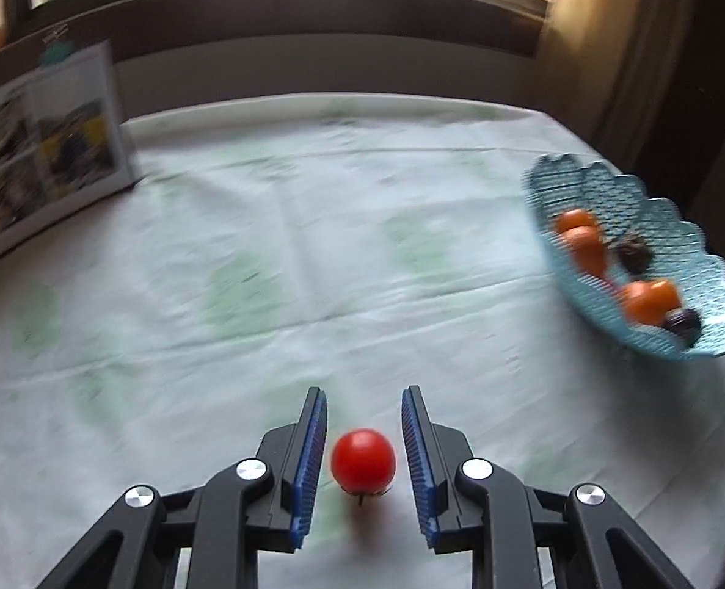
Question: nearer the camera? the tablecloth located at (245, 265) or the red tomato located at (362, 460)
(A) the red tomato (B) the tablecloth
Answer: (A)

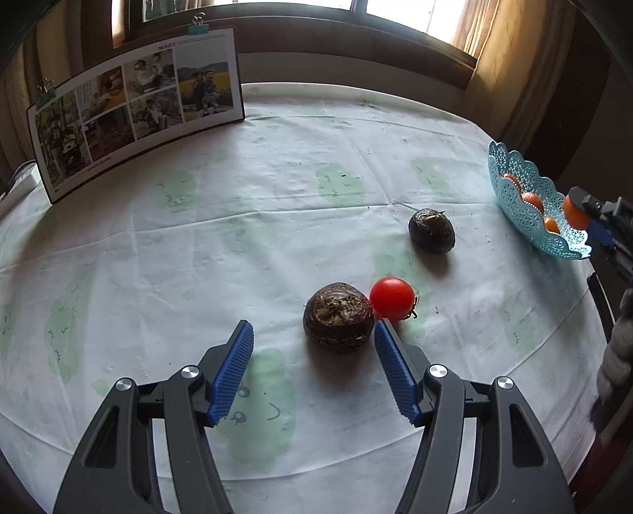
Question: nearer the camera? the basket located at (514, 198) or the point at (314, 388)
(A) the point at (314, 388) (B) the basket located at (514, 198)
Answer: (A)

